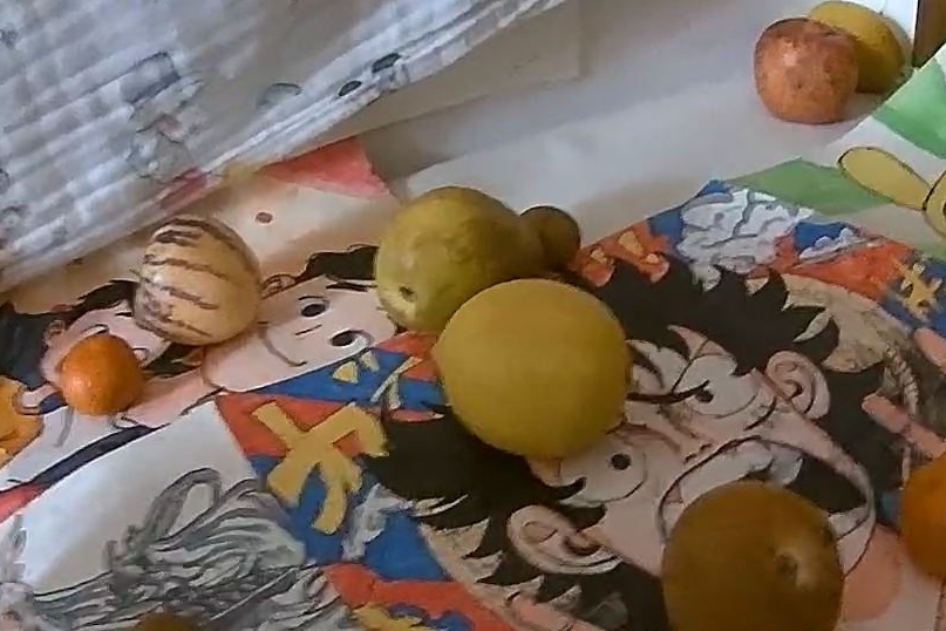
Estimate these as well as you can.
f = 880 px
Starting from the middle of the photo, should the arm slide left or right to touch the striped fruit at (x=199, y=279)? left
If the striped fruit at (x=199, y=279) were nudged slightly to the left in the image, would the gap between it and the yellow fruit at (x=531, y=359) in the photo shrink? no
